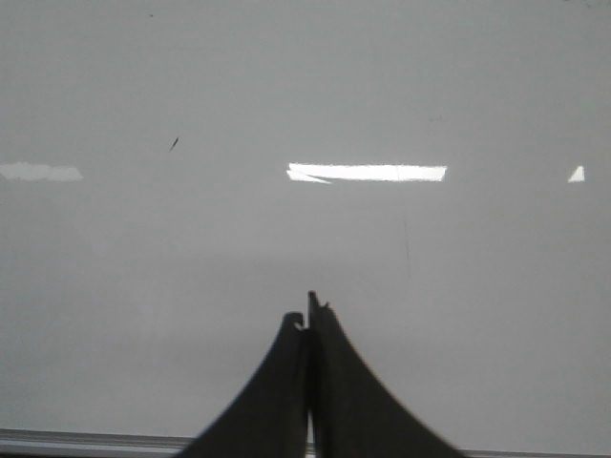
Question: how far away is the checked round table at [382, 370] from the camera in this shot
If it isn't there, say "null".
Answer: null

Question: How far apart are the point at [64, 134] and the whiteboard at [430, 287] in real space, point to point? If it isn't there, say "null".
Answer: 30.1 centimetres

Question: Checking: how far is the point at [396, 439] from my camera right now?
Answer: 6.4 centimetres

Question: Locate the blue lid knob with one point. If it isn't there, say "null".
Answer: null

